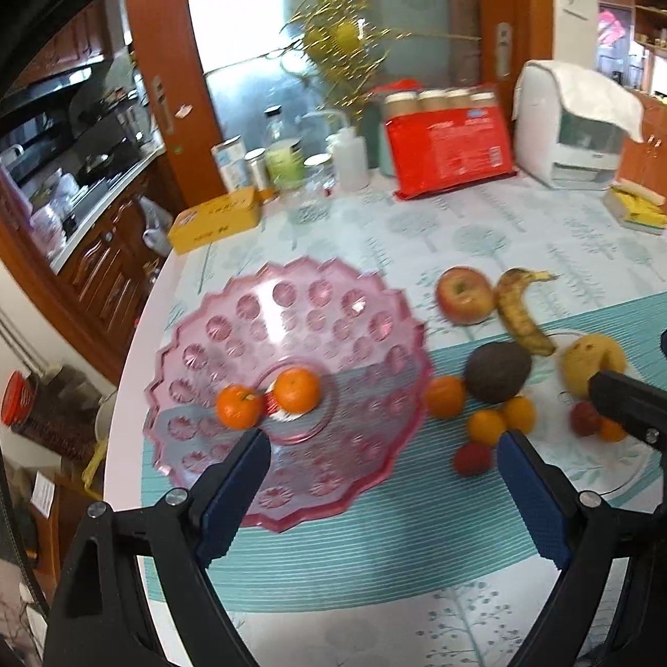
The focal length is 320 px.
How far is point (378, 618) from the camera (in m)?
0.19
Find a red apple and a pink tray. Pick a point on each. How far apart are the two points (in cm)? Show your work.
Red apple: pixel (465, 299), depth ≈ 31.6 cm
Pink tray: pixel (326, 318), depth ≈ 34.0 cm
Gap across the image ≈ 14.8 cm
Depth gap = 34.0 - 31.6 = 2.4 cm
Distance = √(gap across the image² + depth gap²) = √(14.8² + 2.4²) = 15.0 cm
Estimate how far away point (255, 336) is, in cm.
34.0
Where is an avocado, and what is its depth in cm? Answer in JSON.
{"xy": [497, 369], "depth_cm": 26.2}
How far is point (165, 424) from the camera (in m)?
0.24
